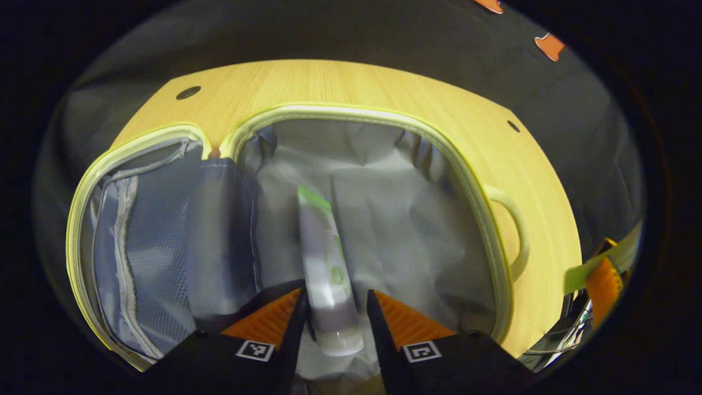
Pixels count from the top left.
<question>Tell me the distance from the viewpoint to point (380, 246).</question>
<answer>7.1 in</answer>
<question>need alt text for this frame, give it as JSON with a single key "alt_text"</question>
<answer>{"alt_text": "Wrist camera view of a two-fingered gripper at a white and green tube over an open, grey-lined case on a light wooden surface"}</answer>
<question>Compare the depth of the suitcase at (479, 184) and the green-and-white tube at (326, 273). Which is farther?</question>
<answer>the suitcase</answer>
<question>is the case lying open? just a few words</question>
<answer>Yes, it's open</answer>
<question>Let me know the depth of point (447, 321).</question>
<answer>5.7 in</answer>
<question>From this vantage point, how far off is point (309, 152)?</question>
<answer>8.0 in</answer>
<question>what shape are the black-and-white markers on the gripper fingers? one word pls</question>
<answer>Square</answer>
